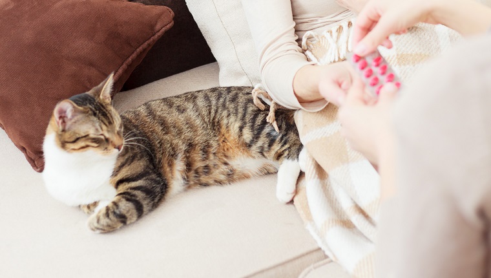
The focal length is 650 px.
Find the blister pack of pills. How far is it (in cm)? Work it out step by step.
Pixel: (373, 71)
Edge pixels: (348, 53), (399, 87)
Size in the image = sqrt((399 - 348)^2 + (87 - 53)^2) = 61 px
Real size: about 7.4 cm
Distance from the camera = focal length * real size / size in the image = 650 * 7.4 / 61 = 78.9 cm
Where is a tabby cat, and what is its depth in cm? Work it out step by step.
Pixel: (161, 150)
Edge pixels: (46, 162), (296, 137)
Size in the image = sqrt((296 - 46)^2 + (162 - 137)^2) = 251 px
Real size: about 43.0 cm
Distance from the camera = focal length * real size / size in the image = 650 * 43.0 / 251 = 111.4 cm
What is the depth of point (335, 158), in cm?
95.2
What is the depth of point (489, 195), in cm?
54.4
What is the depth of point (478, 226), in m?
0.559
